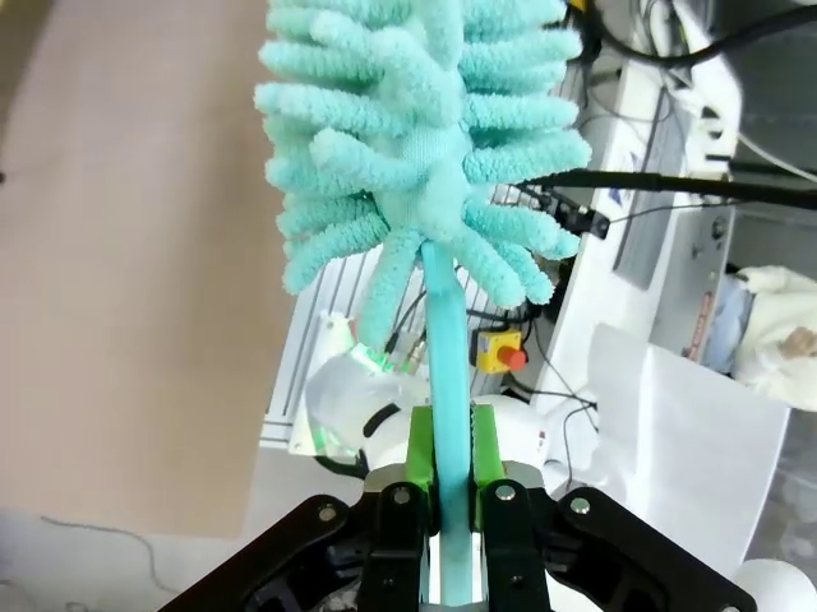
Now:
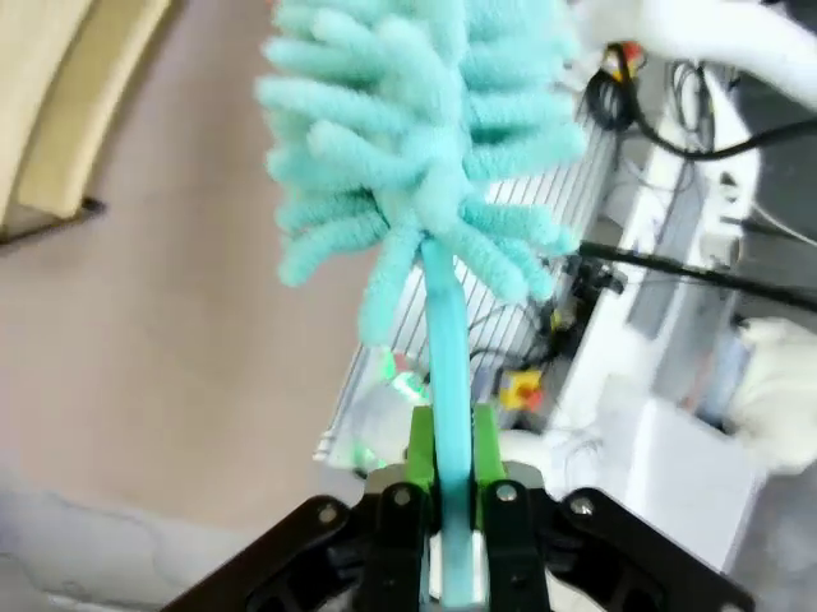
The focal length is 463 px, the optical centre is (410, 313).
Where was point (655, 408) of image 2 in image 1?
[655, 362]
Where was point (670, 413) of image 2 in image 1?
[673, 367]
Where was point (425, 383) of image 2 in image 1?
[387, 352]
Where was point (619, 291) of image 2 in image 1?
[602, 235]
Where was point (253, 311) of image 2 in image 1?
[165, 277]
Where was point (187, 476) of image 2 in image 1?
[118, 475]
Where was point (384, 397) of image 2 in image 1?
[341, 371]
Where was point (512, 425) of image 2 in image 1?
[495, 390]
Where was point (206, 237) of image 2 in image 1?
[105, 197]
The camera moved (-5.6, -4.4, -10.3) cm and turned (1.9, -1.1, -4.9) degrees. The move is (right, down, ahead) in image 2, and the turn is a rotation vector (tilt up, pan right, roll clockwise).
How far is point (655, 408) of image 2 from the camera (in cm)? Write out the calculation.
In image 1: (655, 362)
Lens distortion: too large to triangulate
Depth ≈ 71.2 cm
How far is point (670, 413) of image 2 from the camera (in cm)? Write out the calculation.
In image 1: (673, 367)
Lens distortion: too large to triangulate
Depth ≈ 68.1 cm
